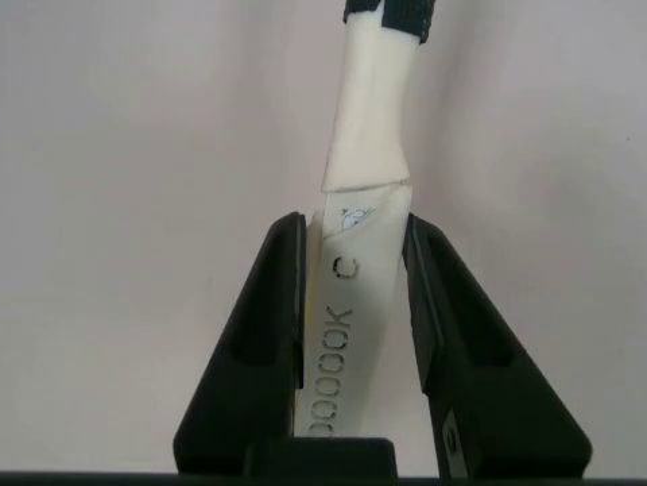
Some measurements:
<question>How far are pixel [352, 72] and pixel [503, 188] from each other, in cm? Answer in JSON.</question>
<answer>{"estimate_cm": 11.0}</answer>
<question>How far into the scene is pixel [454, 47], counting from the camera, in cm? Answer in JSON.</question>
<answer>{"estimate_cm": 19.0}</answer>
<question>Say the depth of pixel [175, 70]. (Unit: cm) Answer in JSON.</question>
<answer>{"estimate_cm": 18.9}</answer>
<question>distance pixel [454, 47] and pixel [440, 31]
(Unit: cm) Answer in JSON.</question>
<answer>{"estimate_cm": 0.9}</answer>
<question>Is the gap between the camera and pixel [440, 31] smaller than 15 cm? Answer in JSON.</question>
<answer>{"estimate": false}</answer>
<question>Depth estimate for pixel [503, 188], please. (Unit: cm) Answer in JSON.</question>
<answer>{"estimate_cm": 18.9}</answer>
<question>How much distance lies between pixel [499, 96] and pixel [175, 70], point to point, in cm? Answer in JSON.</question>
<answer>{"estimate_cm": 13.9}</answer>
<question>Compare the depth of pixel [352, 72] and pixel [237, 147]; which is closer to the camera? Answer in JSON.</question>
<answer>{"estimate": "pixel [352, 72]"}</answer>
